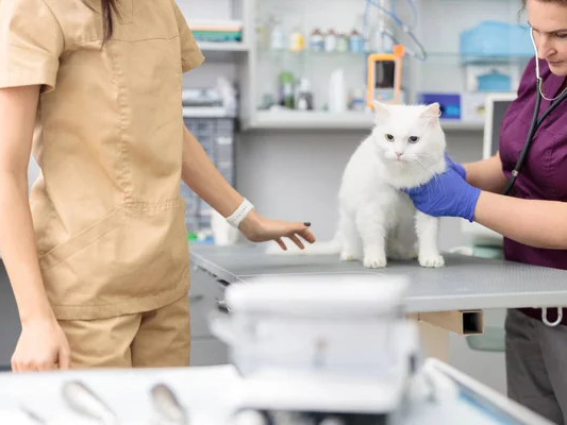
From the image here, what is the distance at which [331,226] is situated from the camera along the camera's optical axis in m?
2.80

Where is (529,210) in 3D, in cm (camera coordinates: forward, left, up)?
(114, -43, 0)

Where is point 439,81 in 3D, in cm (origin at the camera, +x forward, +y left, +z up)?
(268, -65, 55)

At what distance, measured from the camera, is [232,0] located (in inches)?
105

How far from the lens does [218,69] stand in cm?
270

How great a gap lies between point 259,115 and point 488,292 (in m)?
1.62

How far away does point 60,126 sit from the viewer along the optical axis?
3.03 ft

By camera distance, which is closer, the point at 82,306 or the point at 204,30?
the point at 82,306

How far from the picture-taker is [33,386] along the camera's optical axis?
621 mm

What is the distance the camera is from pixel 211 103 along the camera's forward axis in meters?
2.49

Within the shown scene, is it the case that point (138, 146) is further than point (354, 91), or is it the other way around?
point (354, 91)

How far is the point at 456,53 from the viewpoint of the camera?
2.63m

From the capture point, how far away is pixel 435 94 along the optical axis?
8.59 feet

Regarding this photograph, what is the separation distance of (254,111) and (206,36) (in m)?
0.33

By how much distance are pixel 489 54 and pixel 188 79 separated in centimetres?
125

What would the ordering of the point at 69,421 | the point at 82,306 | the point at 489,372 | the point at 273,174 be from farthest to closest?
the point at 273,174
the point at 489,372
the point at 82,306
the point at 69,421

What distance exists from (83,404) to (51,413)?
3 centimetres

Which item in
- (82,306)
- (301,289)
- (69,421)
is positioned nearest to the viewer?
(301,289)

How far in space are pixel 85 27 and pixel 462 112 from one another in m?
2.01

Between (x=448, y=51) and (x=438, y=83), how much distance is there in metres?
0.15

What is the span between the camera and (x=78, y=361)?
92 cm

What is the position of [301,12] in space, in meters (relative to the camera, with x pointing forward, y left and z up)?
(2.66, -0.08, 0.84)

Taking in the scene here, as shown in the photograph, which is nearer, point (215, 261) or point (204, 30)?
point (215, 261)
